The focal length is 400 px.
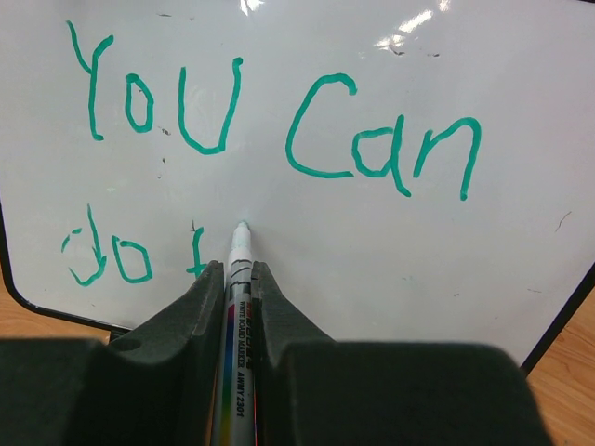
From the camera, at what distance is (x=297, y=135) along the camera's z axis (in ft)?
0.61

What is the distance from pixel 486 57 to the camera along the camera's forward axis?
163mm

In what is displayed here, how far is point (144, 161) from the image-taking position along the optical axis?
19.4cm

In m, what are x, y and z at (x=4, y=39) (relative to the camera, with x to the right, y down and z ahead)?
(-0.131, -0.082, 0.163)

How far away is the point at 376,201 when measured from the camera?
20.0 cm

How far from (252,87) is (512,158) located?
12.0 cm

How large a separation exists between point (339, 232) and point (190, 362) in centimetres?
14.8

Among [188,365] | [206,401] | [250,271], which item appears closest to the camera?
[188,365]

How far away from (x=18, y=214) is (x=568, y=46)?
0.887ft

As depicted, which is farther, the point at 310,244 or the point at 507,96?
the point at 310,244

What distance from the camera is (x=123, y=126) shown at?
0.19m

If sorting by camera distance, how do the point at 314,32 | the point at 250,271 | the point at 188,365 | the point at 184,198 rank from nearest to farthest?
the point at 188,365 < the point at 250,271 < the point at 314,32 < the point at 184,198

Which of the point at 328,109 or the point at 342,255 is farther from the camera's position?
the point at 342,255

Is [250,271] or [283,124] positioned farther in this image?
[283,124]

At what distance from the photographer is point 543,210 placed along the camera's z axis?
7.82 inches

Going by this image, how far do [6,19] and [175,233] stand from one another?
12.4 centimetres

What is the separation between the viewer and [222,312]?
4.82 inches

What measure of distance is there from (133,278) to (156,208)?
5.2 centimetres

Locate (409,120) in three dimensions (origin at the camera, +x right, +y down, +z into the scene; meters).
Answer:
(0.049, -0.045, 0.180)

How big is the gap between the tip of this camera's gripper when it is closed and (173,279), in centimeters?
9.6

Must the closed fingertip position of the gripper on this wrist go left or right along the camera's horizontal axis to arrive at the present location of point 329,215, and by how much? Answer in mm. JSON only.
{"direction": "right", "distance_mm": 37}

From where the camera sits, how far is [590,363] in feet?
0.97

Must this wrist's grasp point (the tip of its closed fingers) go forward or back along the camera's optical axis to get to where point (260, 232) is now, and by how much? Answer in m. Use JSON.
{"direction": "forward", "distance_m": 0.063}

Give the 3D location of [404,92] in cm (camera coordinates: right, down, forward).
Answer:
(4.5, -5.5, 17.4)

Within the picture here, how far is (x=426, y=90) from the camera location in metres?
0.17

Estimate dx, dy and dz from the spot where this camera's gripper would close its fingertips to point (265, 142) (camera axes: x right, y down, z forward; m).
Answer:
(0.006, -0.057, 0.040)

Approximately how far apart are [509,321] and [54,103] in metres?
0.26
